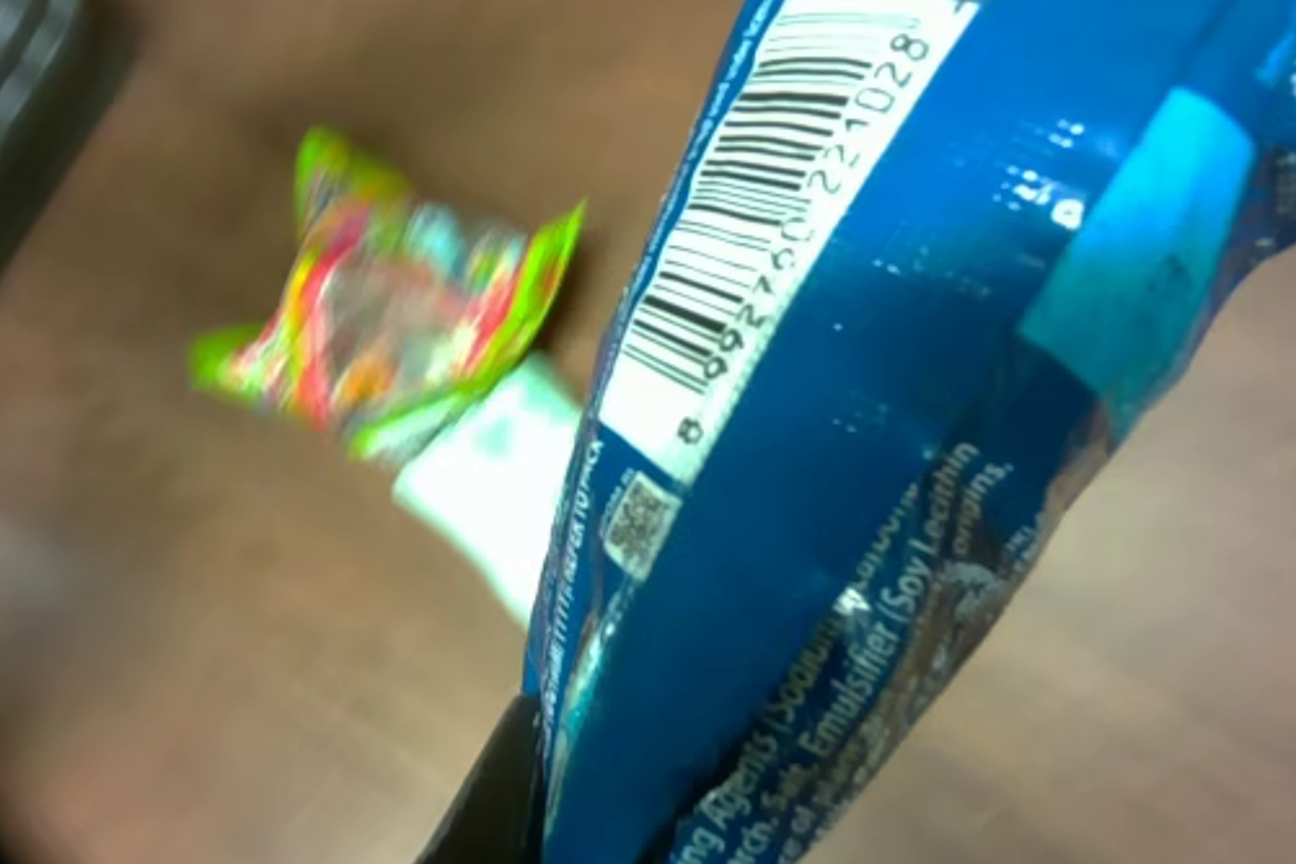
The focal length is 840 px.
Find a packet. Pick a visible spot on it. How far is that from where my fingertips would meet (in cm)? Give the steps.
Where the fingertips would meet: at (601, 747), depth ≈ 9.5 cm
Packet: at (422, 285), depth ≈ 34.9 cm
Forward = object depth − fingertip depth = 34.9 − 9.5 = 25.4 cm
Right of the fingertips ≈ -7.5 cm
Down from the fingertips ≈ -9.8 cm
Straight-line distance = √(forward² + right² + down²) = √(25.4² + (-7.5)² + (-9.8)²) = 28.2 cm
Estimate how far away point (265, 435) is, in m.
0.418
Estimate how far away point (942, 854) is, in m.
0.289
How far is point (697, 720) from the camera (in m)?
0.062
